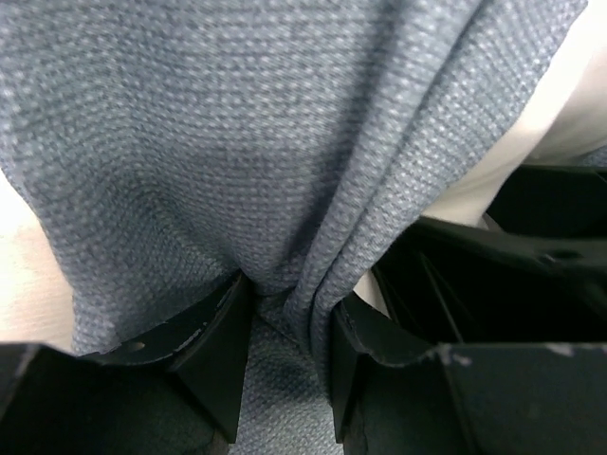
Point column 156, row 190 has a depth from the camera of 11.4 centimeters.
The distance between the lens and point column 314, row 168 is 10.1 centimeters.
Comparing point column 394, row 270 and point column 510, row 254, the smaller distance from the camera belongs to point column 510, row 254.
In this image, the depth of point column 506, row 59 is roughly 8.4 centimeters.
In this image, the depth of point column 269, row 419 is roughly 13.5 centimeters.
